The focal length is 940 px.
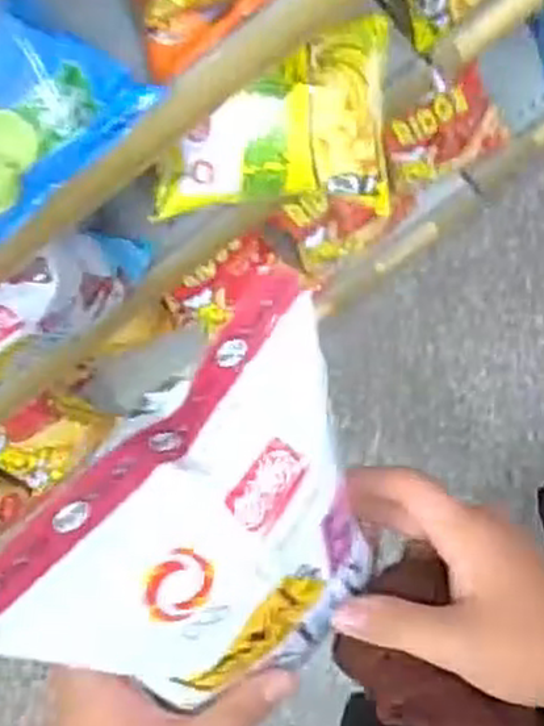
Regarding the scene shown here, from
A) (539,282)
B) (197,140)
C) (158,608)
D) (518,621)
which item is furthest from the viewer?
(539,282)

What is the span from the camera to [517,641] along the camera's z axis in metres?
0.394

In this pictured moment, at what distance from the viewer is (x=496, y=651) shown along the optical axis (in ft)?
1.288

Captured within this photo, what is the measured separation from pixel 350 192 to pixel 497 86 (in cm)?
42.6

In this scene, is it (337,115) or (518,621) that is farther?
(337,115)

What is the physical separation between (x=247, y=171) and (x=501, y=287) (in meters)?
0.626

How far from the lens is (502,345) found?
129.5 centimetres

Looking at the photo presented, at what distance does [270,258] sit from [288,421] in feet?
2.593

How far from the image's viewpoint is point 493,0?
2.669 feet

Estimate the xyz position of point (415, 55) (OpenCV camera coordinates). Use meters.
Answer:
(0.132, -0.280, 0.847)

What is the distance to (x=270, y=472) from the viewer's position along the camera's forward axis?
0.348m

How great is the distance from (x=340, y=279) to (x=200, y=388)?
81.9cm

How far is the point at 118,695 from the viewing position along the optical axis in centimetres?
40.2

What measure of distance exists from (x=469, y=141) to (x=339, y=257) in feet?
0.678

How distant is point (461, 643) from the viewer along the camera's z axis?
0.395m

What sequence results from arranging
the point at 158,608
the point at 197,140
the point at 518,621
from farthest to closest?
the point at 197,140 → the point at 518,621 → the point at 158,608

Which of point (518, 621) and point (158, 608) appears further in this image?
point (518, 621)

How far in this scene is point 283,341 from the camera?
36.0cm

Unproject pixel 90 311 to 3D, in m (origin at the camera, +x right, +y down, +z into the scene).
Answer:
(-0.155, -0.045, 0.819)

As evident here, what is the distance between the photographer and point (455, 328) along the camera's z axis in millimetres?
1309

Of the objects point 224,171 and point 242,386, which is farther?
point 224,171

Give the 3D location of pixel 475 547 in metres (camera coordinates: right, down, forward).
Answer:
(0.089, 0.080, 0.405)

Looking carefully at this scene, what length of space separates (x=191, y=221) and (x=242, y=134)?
17.7cm
